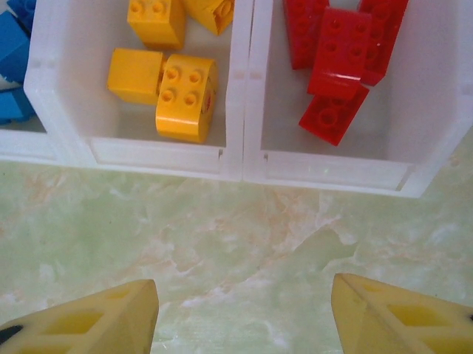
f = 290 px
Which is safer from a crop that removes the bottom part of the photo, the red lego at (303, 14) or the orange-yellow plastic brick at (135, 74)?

The red lego.

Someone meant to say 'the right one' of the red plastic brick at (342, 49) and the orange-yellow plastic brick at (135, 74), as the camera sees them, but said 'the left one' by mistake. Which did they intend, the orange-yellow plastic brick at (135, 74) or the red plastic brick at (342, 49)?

The red plastic brick.

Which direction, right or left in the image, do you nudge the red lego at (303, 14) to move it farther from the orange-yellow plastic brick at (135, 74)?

Right.

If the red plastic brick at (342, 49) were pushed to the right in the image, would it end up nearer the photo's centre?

No.

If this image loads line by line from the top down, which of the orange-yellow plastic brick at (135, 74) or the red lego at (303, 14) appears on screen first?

The red lego.

